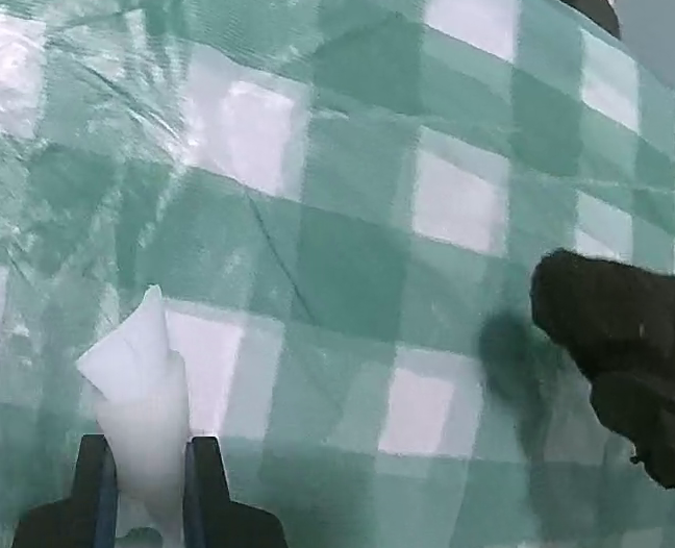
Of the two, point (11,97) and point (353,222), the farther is point (353,222).
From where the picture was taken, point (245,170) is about 0.150 meters away.
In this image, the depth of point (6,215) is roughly 0.123 meters.
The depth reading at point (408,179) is 0.173 meters.
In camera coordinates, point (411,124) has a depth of 0.174 meters.
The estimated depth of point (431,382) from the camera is 0.178 meters.
